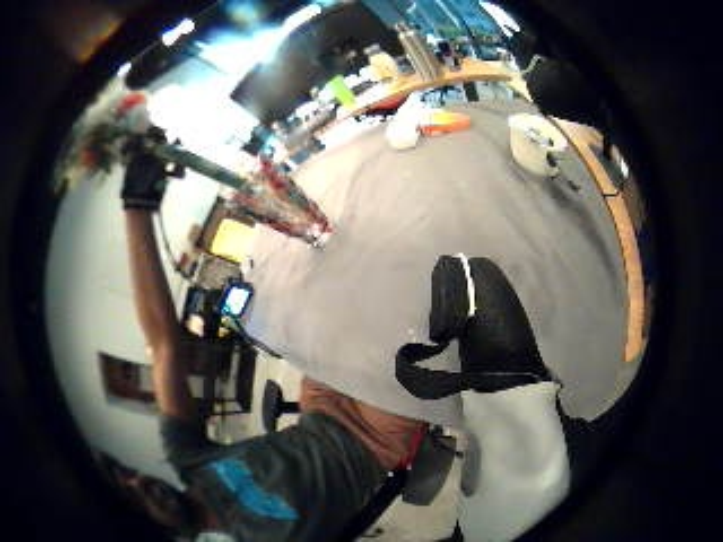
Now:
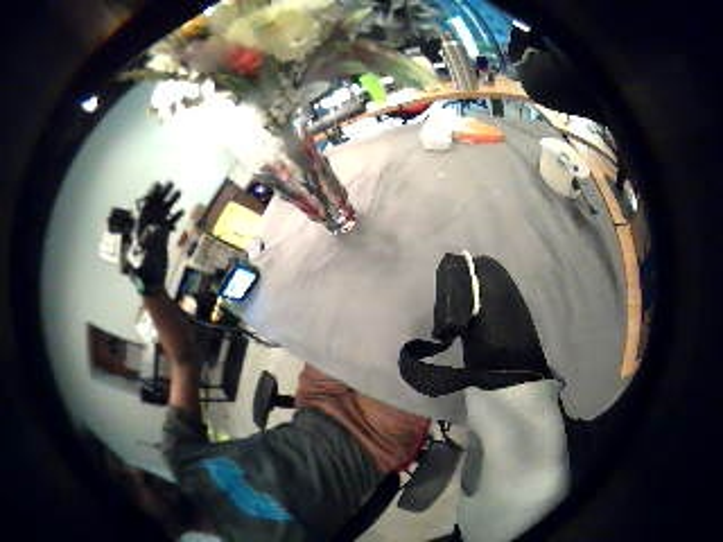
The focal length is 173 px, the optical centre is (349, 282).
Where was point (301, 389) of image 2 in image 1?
[303, 394]
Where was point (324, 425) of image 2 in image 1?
[325, 426]
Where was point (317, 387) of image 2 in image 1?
[316, 390]
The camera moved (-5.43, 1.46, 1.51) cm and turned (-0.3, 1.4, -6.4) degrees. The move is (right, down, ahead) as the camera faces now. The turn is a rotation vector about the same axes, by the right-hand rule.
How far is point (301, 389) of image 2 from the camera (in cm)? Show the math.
Same point in image 1: (303, 394)
Lens distortion: too large to triangulate
Depth by eye ≈ 53.4 cm
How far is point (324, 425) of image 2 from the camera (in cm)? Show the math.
Same point in image 1: (325, 426)
Lens distortion: too large to triangulate
Depth by eye ≈ 38.2 cm
